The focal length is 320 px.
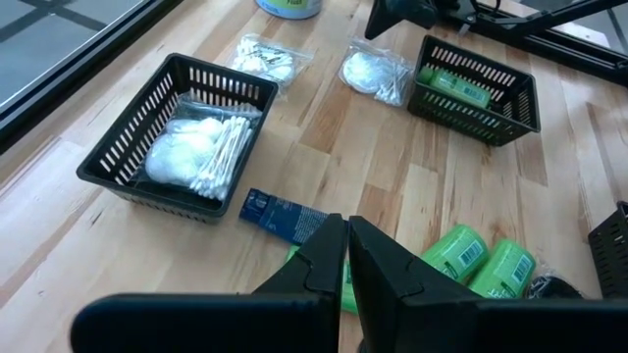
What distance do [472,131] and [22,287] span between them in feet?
1.539

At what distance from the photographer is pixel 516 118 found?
408mm

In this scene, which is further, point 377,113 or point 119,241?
point 377,113

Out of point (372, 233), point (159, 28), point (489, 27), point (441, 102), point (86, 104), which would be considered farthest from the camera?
point (489, 27)

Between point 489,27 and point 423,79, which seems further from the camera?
point 489,27

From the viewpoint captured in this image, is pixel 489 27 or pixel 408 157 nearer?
pixel 408 157

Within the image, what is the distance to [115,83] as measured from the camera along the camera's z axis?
35.1 cm

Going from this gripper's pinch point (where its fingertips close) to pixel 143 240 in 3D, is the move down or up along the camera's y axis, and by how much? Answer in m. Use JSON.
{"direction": "down", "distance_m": 0.033}

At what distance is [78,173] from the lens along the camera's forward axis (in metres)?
0.231

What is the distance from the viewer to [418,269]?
0.221 feet

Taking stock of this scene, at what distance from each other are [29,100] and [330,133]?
0.299 m

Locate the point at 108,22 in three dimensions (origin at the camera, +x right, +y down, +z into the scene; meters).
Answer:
(-1.124, -0.852, 1.699)

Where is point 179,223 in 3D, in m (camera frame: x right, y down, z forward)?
(-0.121, 0.039, 0.280)

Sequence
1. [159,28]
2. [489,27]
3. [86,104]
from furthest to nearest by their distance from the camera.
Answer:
1. [489,27]
2. [159,28]
3. [86,104]

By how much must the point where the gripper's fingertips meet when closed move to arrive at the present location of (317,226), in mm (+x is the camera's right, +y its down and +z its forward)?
(-9, 24, 182)

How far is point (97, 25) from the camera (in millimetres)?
1675

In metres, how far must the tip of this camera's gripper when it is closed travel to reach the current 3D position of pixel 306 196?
0.211

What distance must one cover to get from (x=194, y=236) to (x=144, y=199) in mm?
54

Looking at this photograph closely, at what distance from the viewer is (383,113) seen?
406mm

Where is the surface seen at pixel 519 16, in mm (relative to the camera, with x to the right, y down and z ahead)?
(384, -308, 593)

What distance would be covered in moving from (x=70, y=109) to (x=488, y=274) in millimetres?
439

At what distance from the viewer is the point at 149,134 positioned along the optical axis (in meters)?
0.299

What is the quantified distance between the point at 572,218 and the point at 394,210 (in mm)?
224

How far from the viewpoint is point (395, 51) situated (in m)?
0.487

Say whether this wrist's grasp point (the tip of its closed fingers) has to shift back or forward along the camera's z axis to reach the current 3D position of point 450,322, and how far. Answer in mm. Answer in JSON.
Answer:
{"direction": "back", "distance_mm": 67}

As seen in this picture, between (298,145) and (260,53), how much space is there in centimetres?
12.9

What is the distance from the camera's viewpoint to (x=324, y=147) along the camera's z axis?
358 mm
